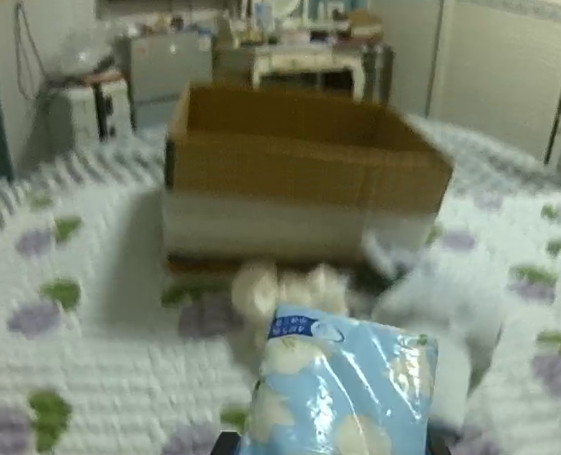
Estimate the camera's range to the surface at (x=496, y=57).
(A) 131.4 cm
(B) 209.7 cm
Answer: B
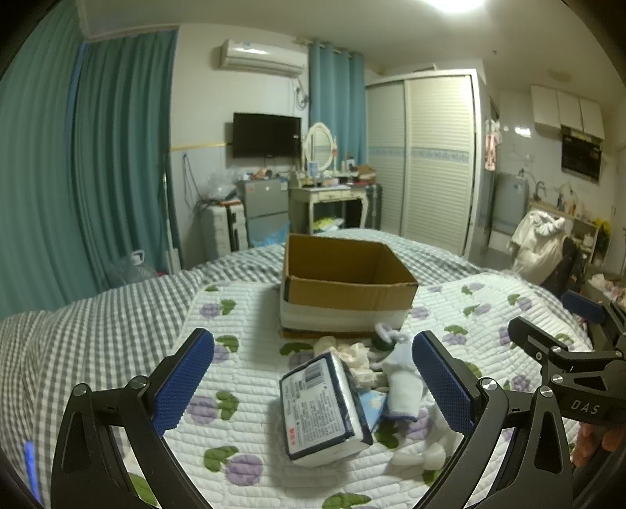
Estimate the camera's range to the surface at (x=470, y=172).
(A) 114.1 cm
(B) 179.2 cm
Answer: B
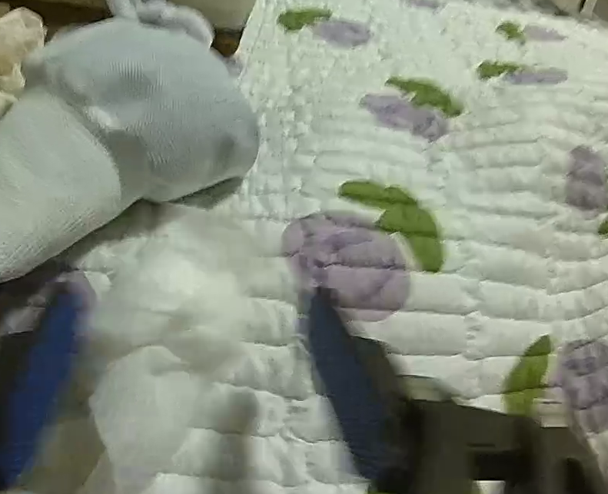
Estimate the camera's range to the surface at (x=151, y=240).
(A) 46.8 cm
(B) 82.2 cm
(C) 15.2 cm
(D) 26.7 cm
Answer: C
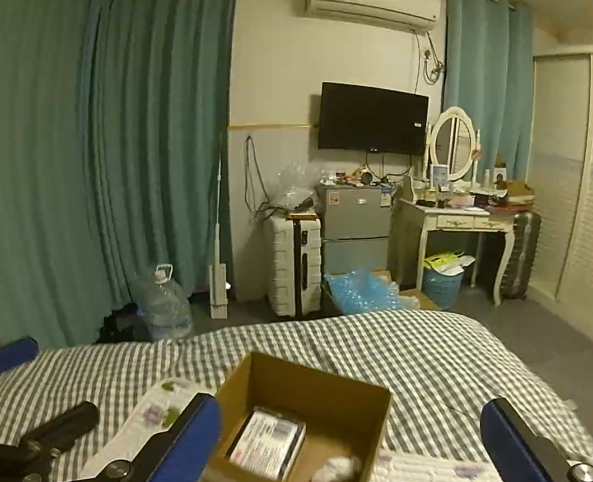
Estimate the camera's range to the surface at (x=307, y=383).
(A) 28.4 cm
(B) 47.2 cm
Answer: B
